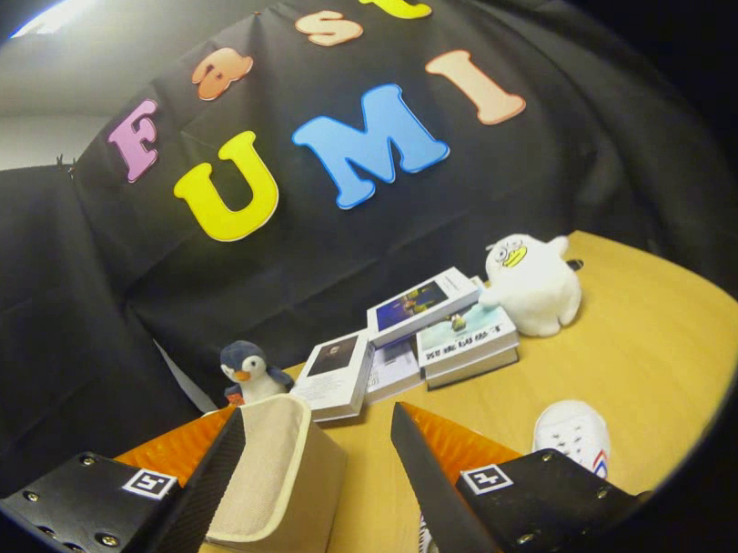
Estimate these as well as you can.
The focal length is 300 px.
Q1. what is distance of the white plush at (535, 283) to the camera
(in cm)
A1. 43.7 cm.

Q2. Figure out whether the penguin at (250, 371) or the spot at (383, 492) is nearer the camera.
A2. The spot at (383, 492).

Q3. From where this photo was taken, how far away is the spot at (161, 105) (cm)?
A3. 70.4 cm.

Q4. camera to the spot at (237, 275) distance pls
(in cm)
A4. 88.6 cm.

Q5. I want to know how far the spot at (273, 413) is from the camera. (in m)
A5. 0.356 m.

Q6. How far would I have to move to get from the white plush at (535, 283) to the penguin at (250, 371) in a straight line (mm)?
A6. 579 mm.

